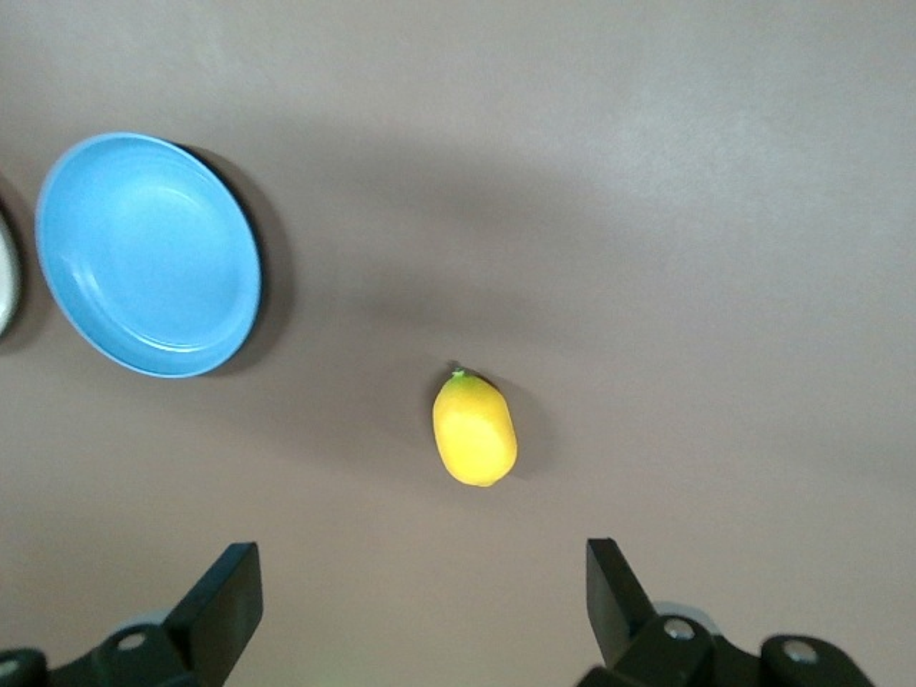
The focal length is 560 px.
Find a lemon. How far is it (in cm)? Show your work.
Location: (473, 421)
Opposite edges: (457, 370), (488, 486)
Apparent size = √((488 − 457)² + (486 − 370)²) = 120 px
True size ≈ 9.1 cm
Depth = focal length × true size / apparent size = 560 × 9.1 / 120 = 42.5 cm
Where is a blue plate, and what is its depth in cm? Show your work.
Location: (148, 251)
Opposite edges: (57, 163), (239, 345)
Apparent size = √((239 − 57)² + (345 − 163)²) = 257 px
True size ≈ 19.6 cm
Depth = focal length × true size / apparent size = 560 × 19.6 / 257 = 42.7 cm
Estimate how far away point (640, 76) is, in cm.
36.2
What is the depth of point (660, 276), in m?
0.399
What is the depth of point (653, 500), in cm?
45.5
